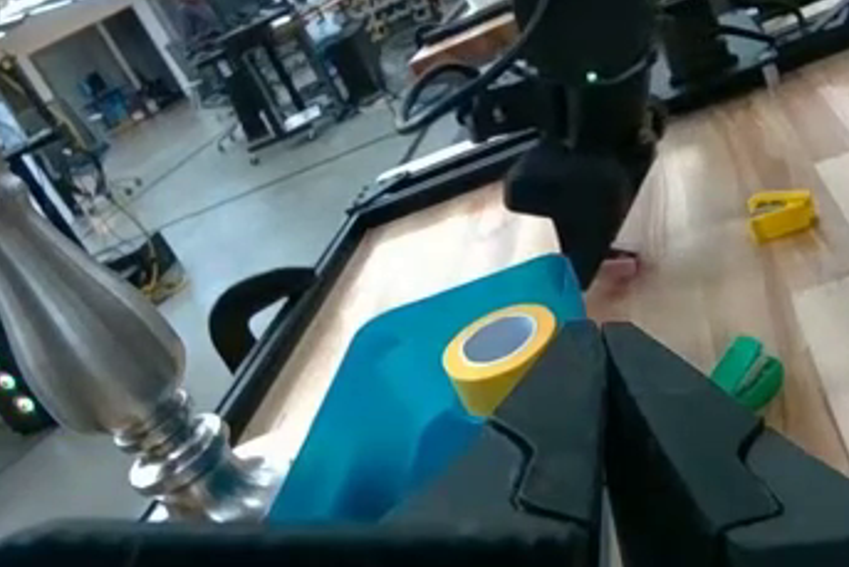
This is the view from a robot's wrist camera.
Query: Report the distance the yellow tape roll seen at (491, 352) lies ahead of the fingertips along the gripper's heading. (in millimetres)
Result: 265 millimetres
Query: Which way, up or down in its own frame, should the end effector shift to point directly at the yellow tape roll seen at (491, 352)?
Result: down
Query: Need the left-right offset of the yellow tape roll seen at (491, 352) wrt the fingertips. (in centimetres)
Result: 3.2 centimetres to the left
